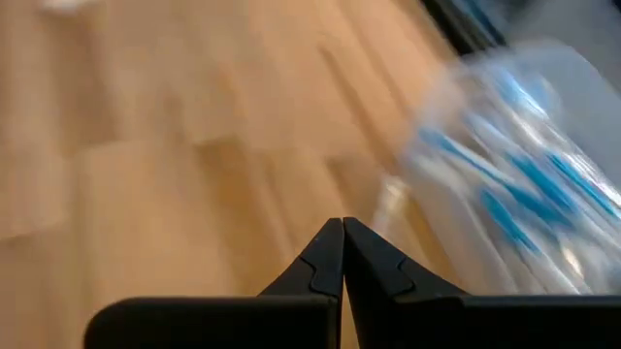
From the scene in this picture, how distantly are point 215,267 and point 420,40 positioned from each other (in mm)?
292

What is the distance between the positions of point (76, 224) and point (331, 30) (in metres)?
0.268

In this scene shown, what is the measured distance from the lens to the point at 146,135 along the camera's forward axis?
0.235 meters

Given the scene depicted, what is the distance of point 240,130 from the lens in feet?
0.821

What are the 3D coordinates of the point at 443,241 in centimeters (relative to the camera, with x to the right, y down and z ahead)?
(9.6, 5.1, 23.7)

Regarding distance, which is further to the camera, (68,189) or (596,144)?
(596,144)

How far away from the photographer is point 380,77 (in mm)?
297

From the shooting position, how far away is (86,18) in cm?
26.7

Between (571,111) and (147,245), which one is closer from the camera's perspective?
(147,245)

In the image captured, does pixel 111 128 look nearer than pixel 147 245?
No

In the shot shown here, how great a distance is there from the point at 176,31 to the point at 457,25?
0.277 meters

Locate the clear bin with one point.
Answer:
[524, 184]

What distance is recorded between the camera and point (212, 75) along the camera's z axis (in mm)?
266

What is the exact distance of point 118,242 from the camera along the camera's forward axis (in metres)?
0.203

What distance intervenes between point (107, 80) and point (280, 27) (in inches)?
6.20

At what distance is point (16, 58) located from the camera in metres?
0.242

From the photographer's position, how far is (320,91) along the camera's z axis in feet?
0.913

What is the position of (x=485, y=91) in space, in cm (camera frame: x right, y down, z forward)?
(12.7, -6.2, 23.4)
